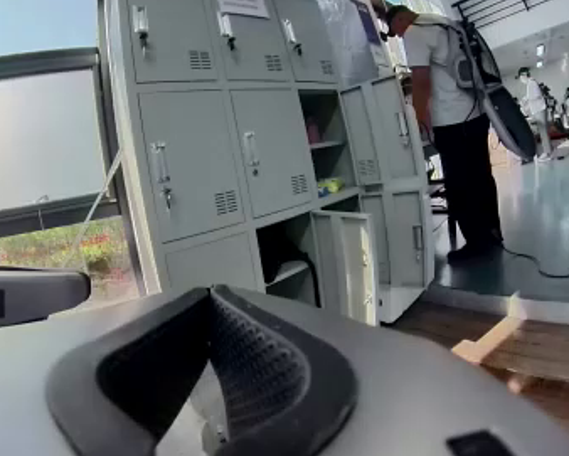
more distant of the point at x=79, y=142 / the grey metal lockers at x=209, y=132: the point at x=79, y=142
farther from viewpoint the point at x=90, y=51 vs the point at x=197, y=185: the point at x=90, y=51
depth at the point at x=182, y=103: 614 mm
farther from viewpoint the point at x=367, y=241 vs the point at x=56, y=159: the point at x=56, y=159
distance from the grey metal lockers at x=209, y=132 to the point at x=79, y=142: 911 mm
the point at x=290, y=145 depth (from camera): 868 mm
